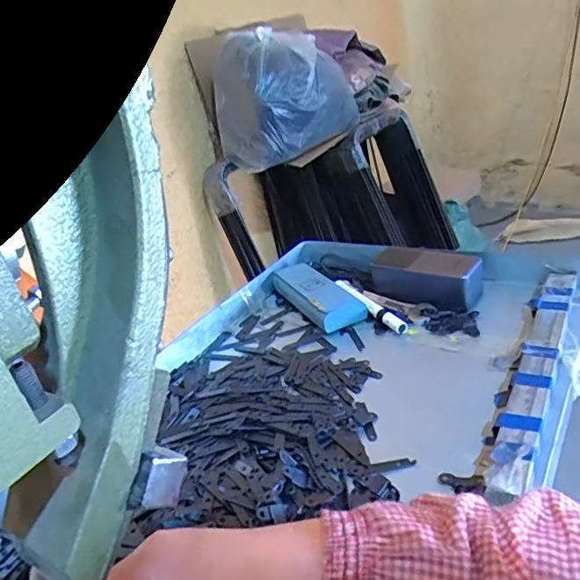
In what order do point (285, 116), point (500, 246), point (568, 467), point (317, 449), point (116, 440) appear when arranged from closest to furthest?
1. point (116, 440)
2. point (317, 449)
3. point (285, 116)
4. point (568, 467)
5. point (500, 246)

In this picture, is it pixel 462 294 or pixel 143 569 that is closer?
pixel 143 569

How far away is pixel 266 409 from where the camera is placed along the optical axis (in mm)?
517

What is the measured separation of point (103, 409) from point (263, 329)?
1.548 ft

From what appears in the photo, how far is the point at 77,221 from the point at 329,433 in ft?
1.086

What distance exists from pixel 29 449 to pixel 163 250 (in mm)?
85

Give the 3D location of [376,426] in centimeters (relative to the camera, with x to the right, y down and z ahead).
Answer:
(7.9, 12.5, 48.3)

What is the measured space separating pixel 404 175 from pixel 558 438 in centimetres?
146.3

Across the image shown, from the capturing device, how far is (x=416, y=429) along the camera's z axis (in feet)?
1.553

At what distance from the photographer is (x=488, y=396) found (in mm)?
493

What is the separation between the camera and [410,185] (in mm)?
1799

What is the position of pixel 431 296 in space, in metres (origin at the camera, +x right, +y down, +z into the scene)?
(0.173, 0.008, 0.648)

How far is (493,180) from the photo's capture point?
253.2 cm

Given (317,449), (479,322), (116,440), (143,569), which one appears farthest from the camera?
(479,322)

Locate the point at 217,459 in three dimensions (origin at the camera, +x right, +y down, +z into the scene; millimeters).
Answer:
(-65, 151, 472)

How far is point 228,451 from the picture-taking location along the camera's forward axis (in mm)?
480

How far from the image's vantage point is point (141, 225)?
205 millimetres

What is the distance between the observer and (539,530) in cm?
29.3

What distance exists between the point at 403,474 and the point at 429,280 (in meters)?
0.271

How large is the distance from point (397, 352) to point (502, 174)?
2.202 m

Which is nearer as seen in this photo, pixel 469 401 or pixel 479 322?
pixel 469 401

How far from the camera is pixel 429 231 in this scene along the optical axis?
1847 mm
